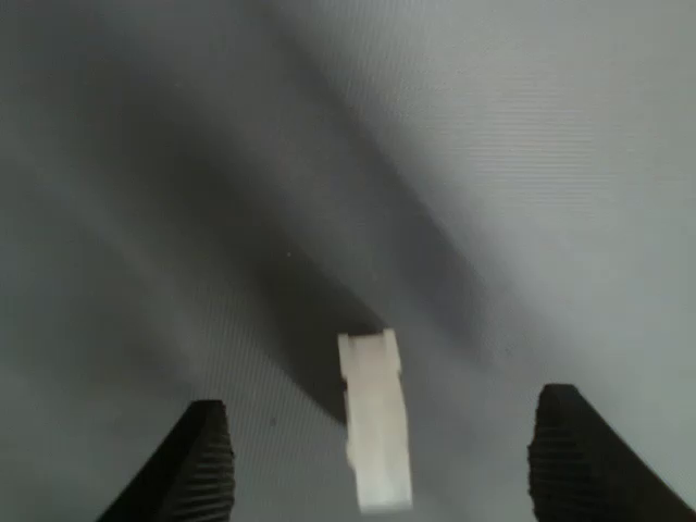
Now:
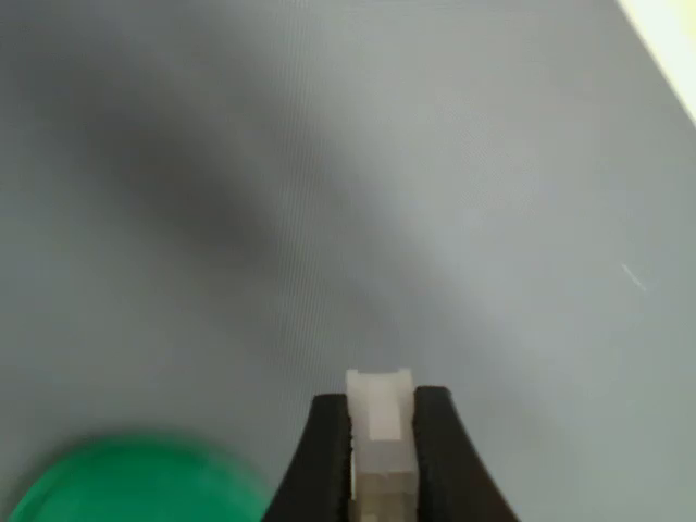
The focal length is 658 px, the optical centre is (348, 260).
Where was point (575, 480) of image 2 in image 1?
out of view
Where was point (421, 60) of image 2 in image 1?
[480, 96]
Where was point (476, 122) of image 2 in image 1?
[552, 190]
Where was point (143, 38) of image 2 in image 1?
[54, 36]
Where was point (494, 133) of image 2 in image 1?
[576, 207]
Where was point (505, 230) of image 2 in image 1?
[574, 337]
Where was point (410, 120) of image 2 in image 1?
[455, 181]
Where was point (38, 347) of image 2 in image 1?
out of view
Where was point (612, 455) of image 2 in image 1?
out of view
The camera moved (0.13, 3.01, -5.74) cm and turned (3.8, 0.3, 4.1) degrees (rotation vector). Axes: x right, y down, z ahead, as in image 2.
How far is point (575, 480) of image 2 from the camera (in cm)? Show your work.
Match in image 1: out of view, so can't triangulate
Depth by eye ≈ 22.8 cm
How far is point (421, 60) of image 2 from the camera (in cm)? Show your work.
Match in image 1: (480, 96)
Lens distortion: small
Corrected for the turn = (480, 96) rotated by (-3.8, -0.3, -4.1) degrees = (464, 133)
Shift in y = 133 − 60 = 73 px
Pixels from centre = 133 − 260 = -127 px
Depth = (focal length × move down − pixels from centre × move ahead) / shift = (658 × 3.01 − (-127) × (-5.74)) / 73 = (1980.58 − 728.98) / 73 = 1251.6 / 73 = 17.1 cm
